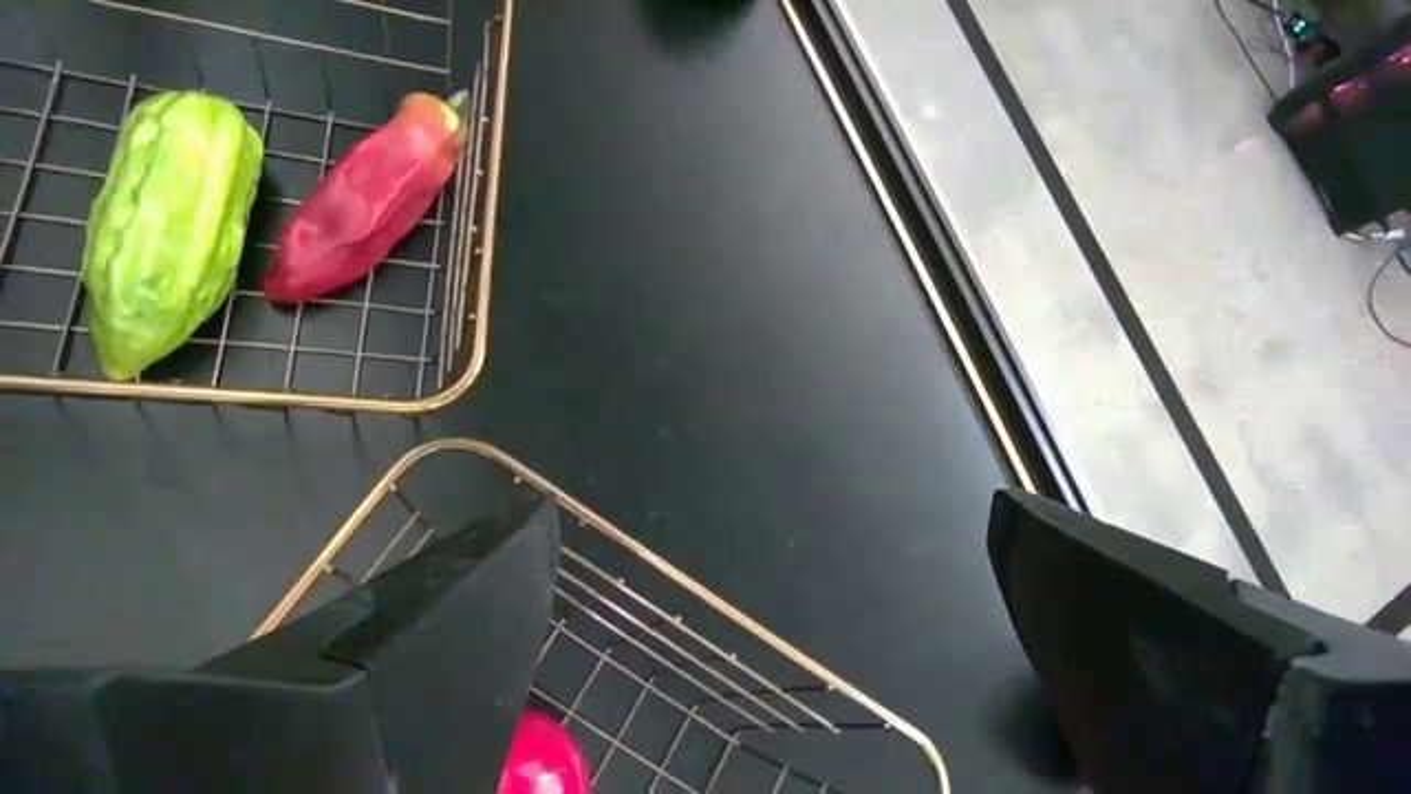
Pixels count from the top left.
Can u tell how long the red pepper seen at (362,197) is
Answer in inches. 5.0 in
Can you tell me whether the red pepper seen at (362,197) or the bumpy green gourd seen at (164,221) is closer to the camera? the bumpy green gourd
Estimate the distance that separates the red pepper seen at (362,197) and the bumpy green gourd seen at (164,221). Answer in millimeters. 77 mm
